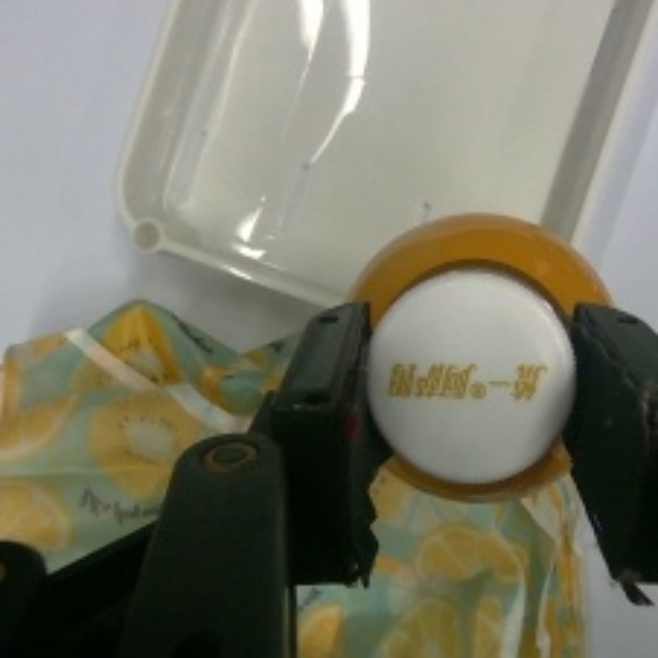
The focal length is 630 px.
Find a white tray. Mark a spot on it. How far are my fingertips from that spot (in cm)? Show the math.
Where the fingertips would meet: pixel (467, 377), depth ≈ 11.4 cm
White tray: pixel (379, 117), depth ≈ 30.7 cm
Forward = object depth − fingertip depth = 30.7 − 11.4 = 19.3 cm
Right of the fingertips ≈ -2.6 cm
Down from the fingertips ≈ -11.3 cm
Total distance = √(forward² + right² + down²) = √(19.3² + (-2.6)² + (-11.3)²) = 22.5 cm
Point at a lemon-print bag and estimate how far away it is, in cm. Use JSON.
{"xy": [85, 467], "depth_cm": 23.7}
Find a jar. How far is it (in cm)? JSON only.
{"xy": [467, 377], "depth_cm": 9.5}
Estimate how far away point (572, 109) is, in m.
0.300
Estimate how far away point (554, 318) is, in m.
0.095
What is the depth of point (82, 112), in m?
0.324
